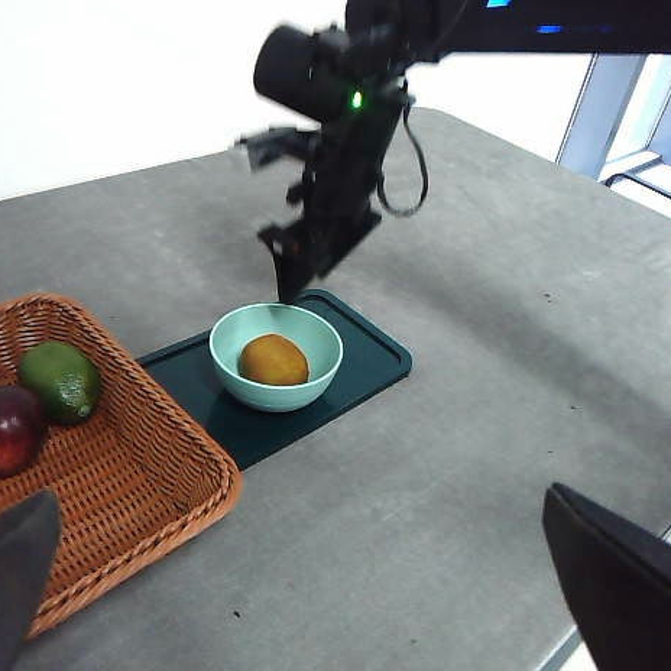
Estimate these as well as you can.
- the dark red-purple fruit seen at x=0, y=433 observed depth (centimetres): 47.5
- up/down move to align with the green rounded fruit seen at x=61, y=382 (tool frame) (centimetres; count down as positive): 13.7
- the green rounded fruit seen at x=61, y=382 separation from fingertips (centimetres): 44.2
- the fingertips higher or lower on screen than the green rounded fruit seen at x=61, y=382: lower
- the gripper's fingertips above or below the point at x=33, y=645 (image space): above
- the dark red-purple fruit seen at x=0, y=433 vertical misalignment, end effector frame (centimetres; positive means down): 15.3
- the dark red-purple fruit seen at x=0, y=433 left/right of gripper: left
